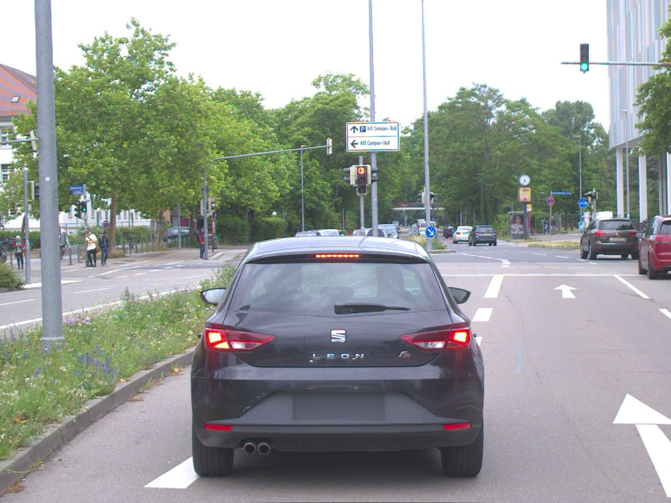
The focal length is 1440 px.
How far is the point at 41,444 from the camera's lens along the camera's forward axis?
9042 mm

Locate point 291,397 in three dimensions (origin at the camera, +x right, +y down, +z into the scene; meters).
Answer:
(-0.23, 0.76, 7.48)

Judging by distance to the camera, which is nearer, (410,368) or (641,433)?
(410,368)

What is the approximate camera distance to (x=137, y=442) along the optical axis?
10284mm

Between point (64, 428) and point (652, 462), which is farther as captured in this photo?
point (64, 428)

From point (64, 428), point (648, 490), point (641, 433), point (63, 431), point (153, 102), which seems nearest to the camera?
point (648, 490)

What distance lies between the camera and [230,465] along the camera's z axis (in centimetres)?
764

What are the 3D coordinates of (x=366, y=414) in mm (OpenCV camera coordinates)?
(165, 859, 7615)

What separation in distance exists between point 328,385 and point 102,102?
230 ft

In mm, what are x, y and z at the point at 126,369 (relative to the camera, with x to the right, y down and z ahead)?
(-1917, 1075, 13227)

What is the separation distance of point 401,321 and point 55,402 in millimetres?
3558

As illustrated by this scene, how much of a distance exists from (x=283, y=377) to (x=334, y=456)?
1.62 ft

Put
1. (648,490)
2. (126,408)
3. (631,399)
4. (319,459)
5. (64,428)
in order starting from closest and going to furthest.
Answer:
(319,459) < (648,490) < (64,428) < (126,408) < (631,399)

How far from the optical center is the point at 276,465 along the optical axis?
778 centimetres

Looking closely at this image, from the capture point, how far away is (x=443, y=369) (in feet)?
25.1

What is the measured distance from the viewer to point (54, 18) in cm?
1489

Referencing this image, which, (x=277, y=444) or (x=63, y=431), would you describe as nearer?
(x=277, y=444)

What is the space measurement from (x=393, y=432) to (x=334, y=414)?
0.33 m

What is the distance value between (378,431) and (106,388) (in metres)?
4.69

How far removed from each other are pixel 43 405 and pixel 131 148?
220 feet

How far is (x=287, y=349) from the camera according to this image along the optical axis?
7.60 metres

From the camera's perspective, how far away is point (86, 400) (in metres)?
11.0

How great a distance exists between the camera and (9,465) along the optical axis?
8.48 m
